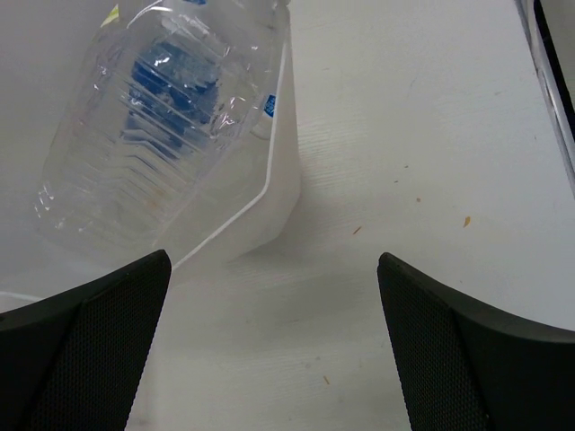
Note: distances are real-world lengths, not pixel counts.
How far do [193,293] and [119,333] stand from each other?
1.182ft

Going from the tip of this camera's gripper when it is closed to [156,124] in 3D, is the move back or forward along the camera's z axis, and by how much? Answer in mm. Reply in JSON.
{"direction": "forward", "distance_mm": 147}

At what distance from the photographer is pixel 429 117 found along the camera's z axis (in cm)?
43.2

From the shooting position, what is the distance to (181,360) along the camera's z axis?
451 millimetres

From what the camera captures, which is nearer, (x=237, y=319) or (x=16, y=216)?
(x=237, y=319)

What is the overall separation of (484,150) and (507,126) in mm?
40

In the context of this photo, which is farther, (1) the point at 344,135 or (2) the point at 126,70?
(1) the point at 344,135

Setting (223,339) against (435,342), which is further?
(223,339)

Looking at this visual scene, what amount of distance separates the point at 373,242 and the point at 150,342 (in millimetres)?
337

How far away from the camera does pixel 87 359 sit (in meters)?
0.091

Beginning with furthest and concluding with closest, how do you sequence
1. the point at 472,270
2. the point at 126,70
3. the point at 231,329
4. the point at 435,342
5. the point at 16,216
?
the point at 16,216 > the point at 231,329 > the point at 472,270 > the point at 126,70 > the point at 435,342

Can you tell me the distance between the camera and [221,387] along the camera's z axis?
441 mm

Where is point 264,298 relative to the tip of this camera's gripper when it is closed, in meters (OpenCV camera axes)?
(-0.023, 0.081, 0.293)

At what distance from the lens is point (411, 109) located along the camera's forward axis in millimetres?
436

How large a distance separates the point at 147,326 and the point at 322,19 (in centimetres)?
46.3

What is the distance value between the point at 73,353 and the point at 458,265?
0.415m

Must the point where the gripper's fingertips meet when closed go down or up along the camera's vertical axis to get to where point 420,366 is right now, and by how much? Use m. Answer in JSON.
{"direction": "down", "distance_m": 0.026}

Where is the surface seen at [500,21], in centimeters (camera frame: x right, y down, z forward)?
(26.3, -24.7, 42.9)

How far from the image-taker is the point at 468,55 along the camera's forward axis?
1.416ft

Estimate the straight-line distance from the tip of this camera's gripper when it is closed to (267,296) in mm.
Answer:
304

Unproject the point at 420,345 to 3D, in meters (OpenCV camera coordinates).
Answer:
(0.039, 0.036, 0.102)

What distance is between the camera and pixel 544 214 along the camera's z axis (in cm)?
40.4

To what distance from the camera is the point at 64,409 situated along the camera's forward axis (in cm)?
8.2

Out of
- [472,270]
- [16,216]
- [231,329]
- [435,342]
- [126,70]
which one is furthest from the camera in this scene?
[16,216]

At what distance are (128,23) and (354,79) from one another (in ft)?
0.915

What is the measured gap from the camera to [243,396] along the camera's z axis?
0.436m

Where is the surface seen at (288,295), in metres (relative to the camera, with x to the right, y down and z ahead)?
(0.001, 0.093, 0.438)
